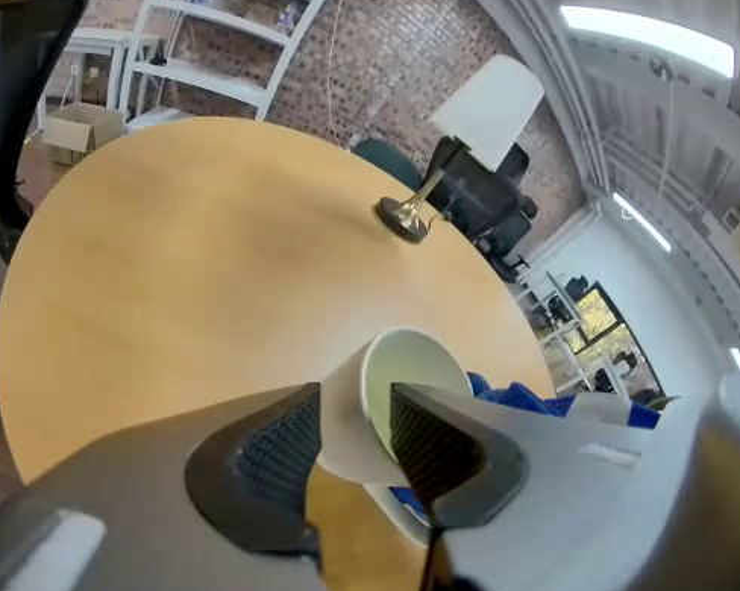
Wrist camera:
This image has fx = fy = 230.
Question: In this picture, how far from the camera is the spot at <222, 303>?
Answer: 167 mm

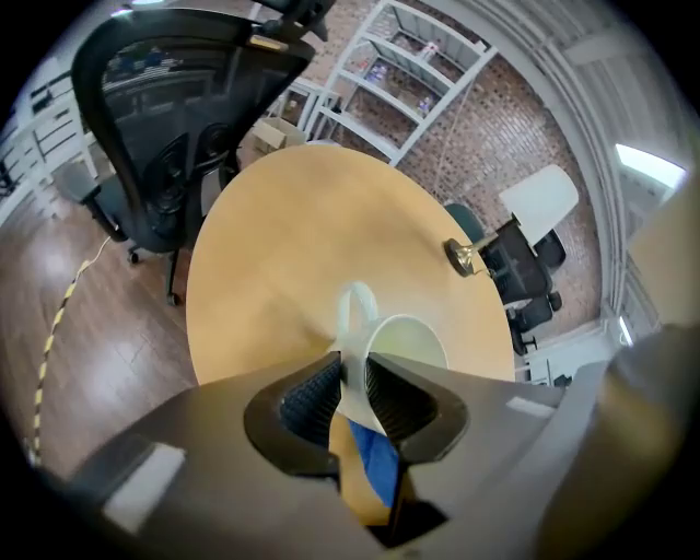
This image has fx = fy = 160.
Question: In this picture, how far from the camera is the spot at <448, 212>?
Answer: 1067 mm

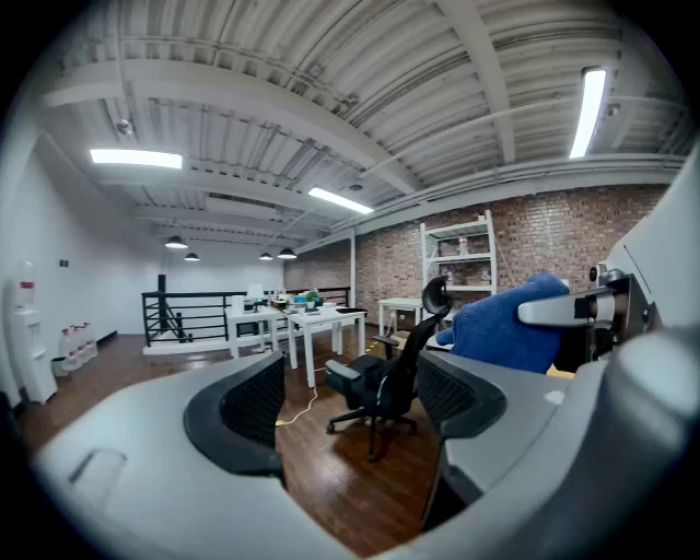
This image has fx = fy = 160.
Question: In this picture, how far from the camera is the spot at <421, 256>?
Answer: 2977 mm

